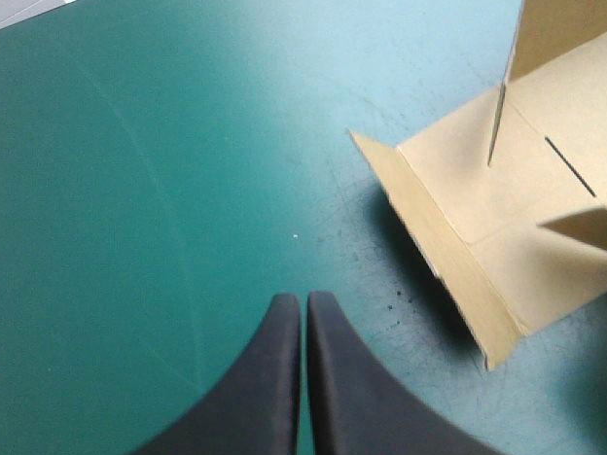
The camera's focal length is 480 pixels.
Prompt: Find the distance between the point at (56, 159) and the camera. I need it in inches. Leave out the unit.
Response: 18.2

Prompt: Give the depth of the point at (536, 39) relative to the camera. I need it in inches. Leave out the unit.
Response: 14.4

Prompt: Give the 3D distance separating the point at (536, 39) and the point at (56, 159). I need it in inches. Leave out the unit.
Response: 17.1

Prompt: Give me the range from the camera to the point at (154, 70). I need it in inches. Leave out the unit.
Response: 18.6

